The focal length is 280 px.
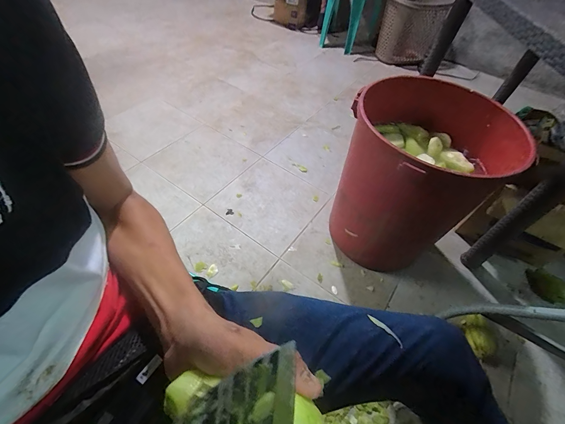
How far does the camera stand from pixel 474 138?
860 mm

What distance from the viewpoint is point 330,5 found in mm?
2201

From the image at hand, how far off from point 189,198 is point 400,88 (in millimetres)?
885

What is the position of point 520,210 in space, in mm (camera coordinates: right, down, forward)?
(798, -6, 927)

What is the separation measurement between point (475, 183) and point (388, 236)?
0.961 feet

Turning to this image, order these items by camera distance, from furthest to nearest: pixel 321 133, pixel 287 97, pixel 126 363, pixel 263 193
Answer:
pixel 287 97
pixel 321 133
pixel 263 193
pixel 126 363

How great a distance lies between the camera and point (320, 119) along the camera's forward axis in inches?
62.35

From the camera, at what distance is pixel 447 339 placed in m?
0.378

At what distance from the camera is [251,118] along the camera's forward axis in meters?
1.535

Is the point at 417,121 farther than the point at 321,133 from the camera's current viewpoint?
No

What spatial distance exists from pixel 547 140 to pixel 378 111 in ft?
2.624

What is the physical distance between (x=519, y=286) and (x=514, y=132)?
0.630m

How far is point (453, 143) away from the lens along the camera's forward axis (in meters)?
0.915

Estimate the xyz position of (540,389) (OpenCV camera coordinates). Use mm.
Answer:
(784, 539, 839)

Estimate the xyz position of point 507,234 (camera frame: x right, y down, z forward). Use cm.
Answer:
(82.9, 8.3, 101.6)

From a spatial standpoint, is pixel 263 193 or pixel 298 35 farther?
pixel 298 35

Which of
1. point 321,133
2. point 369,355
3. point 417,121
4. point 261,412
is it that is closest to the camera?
point 261,412

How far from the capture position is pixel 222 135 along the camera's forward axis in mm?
1427

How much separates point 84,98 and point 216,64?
1.997m

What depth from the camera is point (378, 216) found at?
31.05 inches

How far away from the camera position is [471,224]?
1.096m

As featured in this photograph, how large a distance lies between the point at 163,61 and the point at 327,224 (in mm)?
1640
